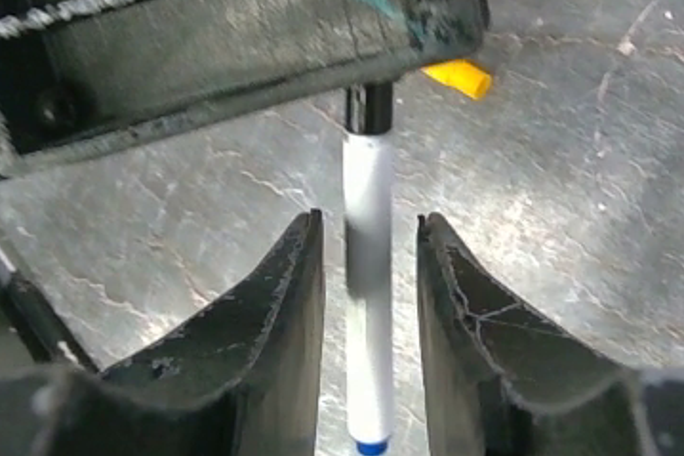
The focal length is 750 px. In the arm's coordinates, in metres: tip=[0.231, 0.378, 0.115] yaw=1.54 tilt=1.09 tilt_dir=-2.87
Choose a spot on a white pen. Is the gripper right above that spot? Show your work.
White pen: at (368, 102)
Where the gripper would land: (527, 238)
Offset right in the picture ≈ 0.012 m (measured parallel to the ground, though from here the point appears left of the landing spot)
Offset up in the picture ≈ 0.022 m
Picture right, in the arm's axes = (cos(yaw), sin(yaw)) = (cos(1.54), sin(1.54)) = (0.031, 1.000)
Picture up, in the arm's axes = (-sin(yaw), cos(yaw)) = (-1.000, 0.031)
Move = offset right × picture right + offset up × picture up = 0.012 × (0.031, 1.000) + 0.022 × (-1.000, 0.031) = (-0.022, 0.013) m
New position = tip + move = (0.231, 0.378) + (-0.022, 0.013) = (0.209, 0.391) m
Length of the move = √((-0.022)² + 0.013²) = 0.026 m
Lined up (within 0.02 m)? 0.026 ≥ 0.02, so no
